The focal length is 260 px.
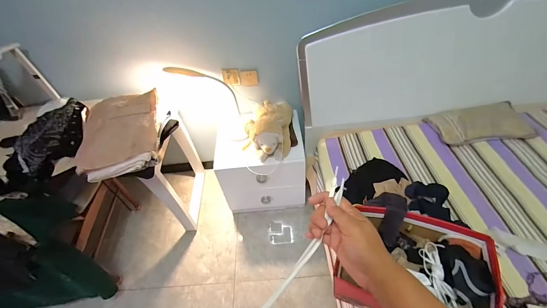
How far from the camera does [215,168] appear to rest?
4.325 ft

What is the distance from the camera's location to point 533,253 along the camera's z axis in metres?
0.904

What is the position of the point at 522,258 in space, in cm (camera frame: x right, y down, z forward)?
(85.9, 35.9, 89.3)

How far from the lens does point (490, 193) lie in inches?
42.62

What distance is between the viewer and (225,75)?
1.345 m

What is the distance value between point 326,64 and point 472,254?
94.0 cm

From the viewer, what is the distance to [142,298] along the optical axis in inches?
51.35

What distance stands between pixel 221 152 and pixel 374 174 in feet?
2.470

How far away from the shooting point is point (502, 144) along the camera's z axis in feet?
4.052

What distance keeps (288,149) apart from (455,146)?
803 millimetres

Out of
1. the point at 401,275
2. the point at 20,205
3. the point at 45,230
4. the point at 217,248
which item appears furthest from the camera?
the point at 217,248

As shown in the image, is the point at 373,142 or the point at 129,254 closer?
the point at 373,142

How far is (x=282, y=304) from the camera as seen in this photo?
1.269 m

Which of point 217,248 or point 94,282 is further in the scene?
point 217,248

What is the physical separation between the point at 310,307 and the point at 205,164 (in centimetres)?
109.3

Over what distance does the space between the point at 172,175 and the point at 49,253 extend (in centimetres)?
77.4

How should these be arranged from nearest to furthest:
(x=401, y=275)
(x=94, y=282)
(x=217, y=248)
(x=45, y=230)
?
(x=401, y=275)
(x=45, y=230)
(x=94, y=282)
(x=217, y=248)

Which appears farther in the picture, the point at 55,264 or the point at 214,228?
the point at 214,228

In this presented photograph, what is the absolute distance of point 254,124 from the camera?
4.040 ft

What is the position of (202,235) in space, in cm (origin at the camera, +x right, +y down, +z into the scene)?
(-42.9, 49.0, 156.1)

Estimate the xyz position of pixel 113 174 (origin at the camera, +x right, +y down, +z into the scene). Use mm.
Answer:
(-598, 78, 966)

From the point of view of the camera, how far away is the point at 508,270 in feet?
2.864

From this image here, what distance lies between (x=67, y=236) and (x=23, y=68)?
0.805 metres
